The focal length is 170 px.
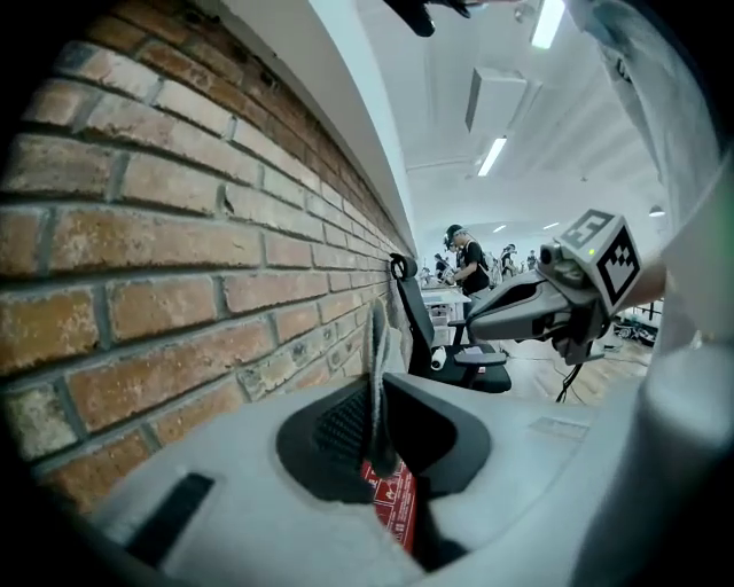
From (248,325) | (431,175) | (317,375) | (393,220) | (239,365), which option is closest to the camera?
(239,365)

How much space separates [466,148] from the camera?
2.042 meters

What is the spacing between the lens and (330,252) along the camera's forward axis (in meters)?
0.414

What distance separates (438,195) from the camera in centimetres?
330.6

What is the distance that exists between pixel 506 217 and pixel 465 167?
1.699 m

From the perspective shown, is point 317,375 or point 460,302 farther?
point 460,302

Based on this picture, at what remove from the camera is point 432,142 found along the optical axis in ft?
6.738

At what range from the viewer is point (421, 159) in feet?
7.972

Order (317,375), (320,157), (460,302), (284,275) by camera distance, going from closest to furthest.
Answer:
(284,275), (317,375), (320,157), (460,302)

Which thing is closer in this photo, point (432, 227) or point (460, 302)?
point (460, 302)

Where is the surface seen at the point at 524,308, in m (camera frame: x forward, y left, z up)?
(0.137, -0.153, -0.018)

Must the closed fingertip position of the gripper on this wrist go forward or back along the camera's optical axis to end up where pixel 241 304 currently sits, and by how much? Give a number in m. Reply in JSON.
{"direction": "forward", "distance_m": 0.077}

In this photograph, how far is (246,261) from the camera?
0.645 ft

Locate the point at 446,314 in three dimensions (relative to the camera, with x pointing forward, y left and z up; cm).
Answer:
(159.4, -74.8, -23.1)

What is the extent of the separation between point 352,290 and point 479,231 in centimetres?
447.5

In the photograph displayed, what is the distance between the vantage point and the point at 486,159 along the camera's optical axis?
2178mm

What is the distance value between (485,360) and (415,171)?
323.7 cm

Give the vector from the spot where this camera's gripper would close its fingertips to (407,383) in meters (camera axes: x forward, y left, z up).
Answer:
(-0.019, -0.014, 0.000)

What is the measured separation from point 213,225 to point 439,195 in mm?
4086

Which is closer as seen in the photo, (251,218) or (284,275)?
(251,218)

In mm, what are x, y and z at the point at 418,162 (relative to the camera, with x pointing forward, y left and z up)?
(2480, -816, 2186)

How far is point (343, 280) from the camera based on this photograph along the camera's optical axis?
1.546 feet

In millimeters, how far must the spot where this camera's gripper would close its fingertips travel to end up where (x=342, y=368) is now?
342

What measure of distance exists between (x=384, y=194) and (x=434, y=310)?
4.015 ft

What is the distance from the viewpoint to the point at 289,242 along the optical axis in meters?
0.278

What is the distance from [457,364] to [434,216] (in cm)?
376.5

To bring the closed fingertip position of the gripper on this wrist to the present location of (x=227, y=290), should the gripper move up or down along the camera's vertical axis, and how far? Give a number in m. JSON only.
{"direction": "up", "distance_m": 0.054}
